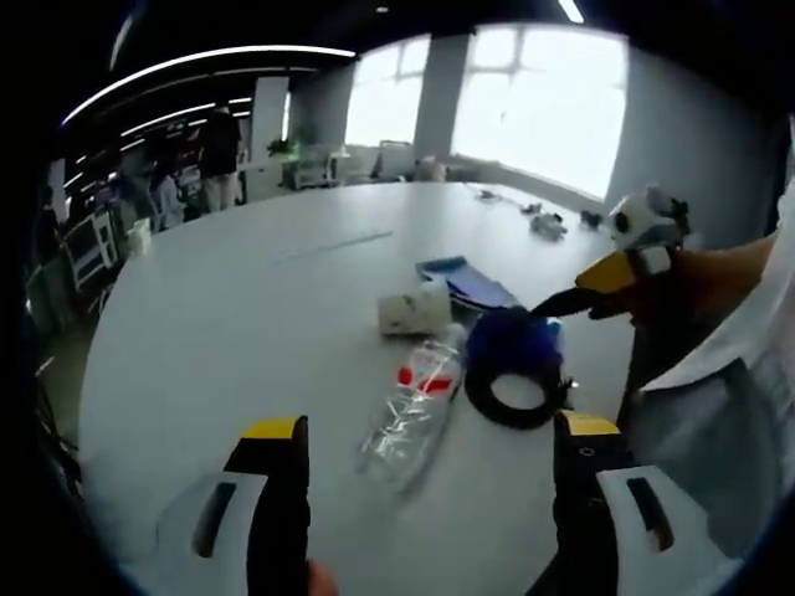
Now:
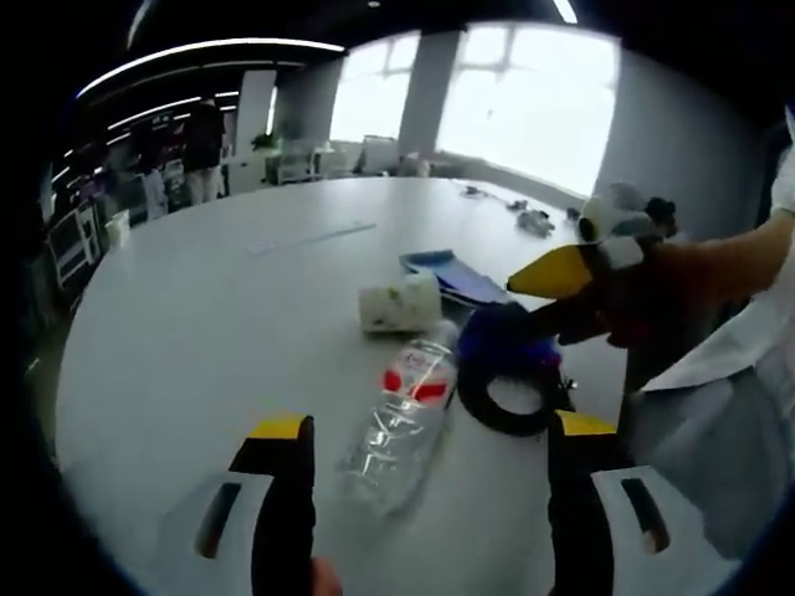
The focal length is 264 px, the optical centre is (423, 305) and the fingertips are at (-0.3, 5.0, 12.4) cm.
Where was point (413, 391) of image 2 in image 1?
[423, 386]
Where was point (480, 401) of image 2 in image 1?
[484, 397]
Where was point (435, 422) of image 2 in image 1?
[441, 412]
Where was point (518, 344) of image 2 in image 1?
[522, 345]
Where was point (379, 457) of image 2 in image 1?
[392, 440]
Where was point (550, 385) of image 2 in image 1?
[551, 384]
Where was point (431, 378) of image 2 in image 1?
[439, 374]
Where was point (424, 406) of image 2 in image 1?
[431, 398]
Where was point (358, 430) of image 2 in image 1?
[374, 417]
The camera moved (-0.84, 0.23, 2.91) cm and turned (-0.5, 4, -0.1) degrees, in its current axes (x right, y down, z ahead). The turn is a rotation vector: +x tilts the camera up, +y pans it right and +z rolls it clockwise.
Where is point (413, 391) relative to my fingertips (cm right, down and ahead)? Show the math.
Same point in image 1: (423, 386)
Lens distortion: too large to triangulate
Depth ≈ 17.0 cm
Right of the camera ≈ -0.7 cm
Down from the camera ≈ 5.7 cm
Offset = (right, down, depth) − fingertips = (-0.7, 5.7, 17.0) − (-0.3, 5.0, 12.4) = (-0.4, 0.7, 4.6) cm
If I closed now, would that point be between the fingertips? no
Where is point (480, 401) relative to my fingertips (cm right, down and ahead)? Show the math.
Same point in image 1: (484, 397)
Lens distortion: small
With the camera's turn undone = (484, 397) rotated by (0.5, -4, 0.1) degrees = (465, 393)
Parallax in x = 465 − 480 = -15 px
Pixels from centre = 465 − 423 = 42 px
Depth = (focal length × move right − pixels from centre × move ahead) / parallax = (264 × (-0.84) − 42 × 2.91) / (-15) = (-221.76 − 122.22) / (-15) = -343.98 / (-15) = 22.9 cm
Right of the camera ≈ 5.3 cm
Down from the camera ≈ 8.8 cm
Offset = (right, down, depth) − fingertips = (5.3, 8.8, 22.9) − (-0.3, 5.0, 12.4) = (5.6, 3.8, 10.5) cm
If I closed now, would that point be between the fingertips? no
